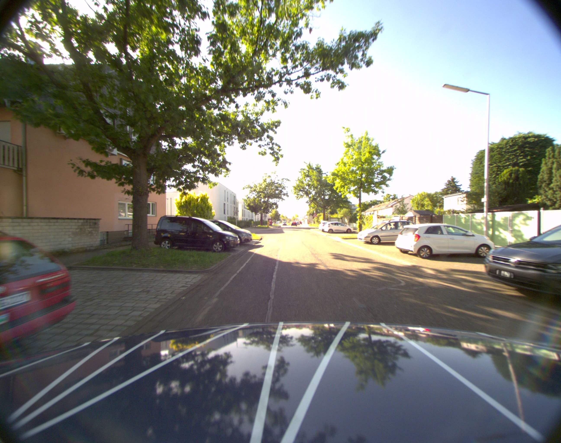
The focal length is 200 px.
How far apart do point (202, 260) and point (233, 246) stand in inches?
96.3

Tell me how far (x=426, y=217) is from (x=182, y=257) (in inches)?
691

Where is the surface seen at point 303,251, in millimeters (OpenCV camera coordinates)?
(1194, 1510, 10576)

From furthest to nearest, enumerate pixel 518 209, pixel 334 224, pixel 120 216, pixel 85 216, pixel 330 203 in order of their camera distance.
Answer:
pixel 330 203 > pixel 334 224 > pixel 120 216 > pixel 85 216 > pixel 518 209

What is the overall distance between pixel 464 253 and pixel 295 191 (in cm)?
3087

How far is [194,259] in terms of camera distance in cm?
794

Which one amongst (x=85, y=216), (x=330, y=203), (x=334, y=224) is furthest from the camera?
(x=330, y=203)

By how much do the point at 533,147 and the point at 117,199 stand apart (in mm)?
30697

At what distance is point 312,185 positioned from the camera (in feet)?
117

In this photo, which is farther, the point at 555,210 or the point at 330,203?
the point at 330,203

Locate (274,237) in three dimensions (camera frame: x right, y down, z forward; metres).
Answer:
(-0.73, 1.41, 19.84)

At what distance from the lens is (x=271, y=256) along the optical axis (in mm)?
9468

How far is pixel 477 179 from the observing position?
1720 centimetres

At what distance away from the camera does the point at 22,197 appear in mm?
8924

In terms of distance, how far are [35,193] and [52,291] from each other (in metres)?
11.3

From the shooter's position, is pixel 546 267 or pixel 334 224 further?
pixel 334 224

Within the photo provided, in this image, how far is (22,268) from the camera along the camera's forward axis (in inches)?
92.2

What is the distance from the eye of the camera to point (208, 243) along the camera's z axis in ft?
32.9

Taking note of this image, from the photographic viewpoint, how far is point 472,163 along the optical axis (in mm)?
18081

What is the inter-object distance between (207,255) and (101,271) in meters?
4.00

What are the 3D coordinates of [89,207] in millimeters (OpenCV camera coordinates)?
(-11661, -971, 11978)

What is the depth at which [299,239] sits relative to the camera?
57.1 ft

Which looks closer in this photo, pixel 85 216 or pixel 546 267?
pixel 546 267
